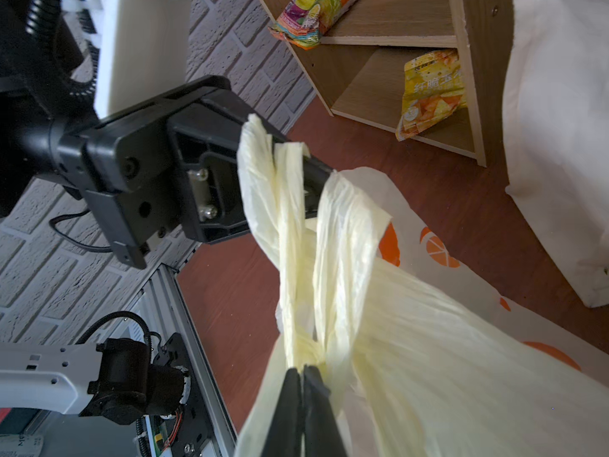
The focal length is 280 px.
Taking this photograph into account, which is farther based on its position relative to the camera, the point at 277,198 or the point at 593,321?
the point at 593,321

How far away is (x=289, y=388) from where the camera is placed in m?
0.083

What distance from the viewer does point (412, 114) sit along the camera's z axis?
1.321 ft

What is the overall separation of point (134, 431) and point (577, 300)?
0.639 m

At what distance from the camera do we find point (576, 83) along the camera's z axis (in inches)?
6.49

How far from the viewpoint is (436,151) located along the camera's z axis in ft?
1.336

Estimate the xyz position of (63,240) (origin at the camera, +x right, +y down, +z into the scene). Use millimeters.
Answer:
(-478, 21, 559)

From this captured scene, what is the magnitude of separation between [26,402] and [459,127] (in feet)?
1.987

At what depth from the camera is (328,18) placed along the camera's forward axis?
14.04 inches

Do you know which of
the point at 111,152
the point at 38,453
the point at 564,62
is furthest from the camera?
the point at 38,453

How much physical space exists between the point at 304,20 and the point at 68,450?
832mm

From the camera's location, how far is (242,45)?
1.951 feet

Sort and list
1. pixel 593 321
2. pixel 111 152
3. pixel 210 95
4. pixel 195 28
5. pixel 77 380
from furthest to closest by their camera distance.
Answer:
pixel 195 28 > pixel 77 380 > pixel 593 321 > pixel 210 95 > pixel 111 152

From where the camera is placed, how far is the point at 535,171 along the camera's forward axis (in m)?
0.250

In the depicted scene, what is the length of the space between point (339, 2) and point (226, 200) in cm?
34.1

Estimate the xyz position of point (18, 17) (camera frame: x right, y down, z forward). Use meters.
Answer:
(-0.107, -0.074, 0.103)

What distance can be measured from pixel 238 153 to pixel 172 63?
0.051 metres

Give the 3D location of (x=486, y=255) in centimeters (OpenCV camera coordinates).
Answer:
(19.9, 2.8, 31.5)

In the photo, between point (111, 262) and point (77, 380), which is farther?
point (111, 262)

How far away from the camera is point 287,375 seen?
0.294ft

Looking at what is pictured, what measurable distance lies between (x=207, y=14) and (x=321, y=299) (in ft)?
2.061

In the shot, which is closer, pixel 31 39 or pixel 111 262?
pixel 31 39

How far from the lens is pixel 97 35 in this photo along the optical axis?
0.104 metres
